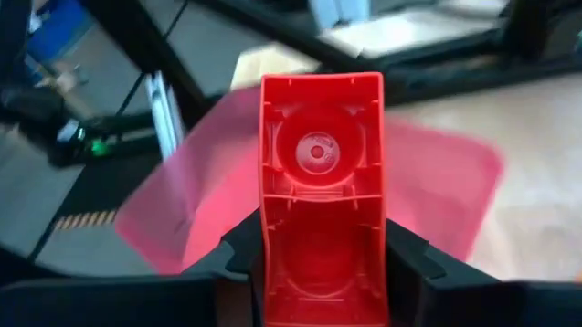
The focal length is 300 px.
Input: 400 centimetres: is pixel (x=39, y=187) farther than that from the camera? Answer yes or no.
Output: No.
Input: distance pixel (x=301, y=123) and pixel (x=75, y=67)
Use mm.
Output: 3819
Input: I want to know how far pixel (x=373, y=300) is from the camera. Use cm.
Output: 7.8
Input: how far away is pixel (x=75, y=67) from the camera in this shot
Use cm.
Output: 302.7
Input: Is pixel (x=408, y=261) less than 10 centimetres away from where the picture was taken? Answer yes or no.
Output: Yes.
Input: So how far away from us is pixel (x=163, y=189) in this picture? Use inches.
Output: 11.2
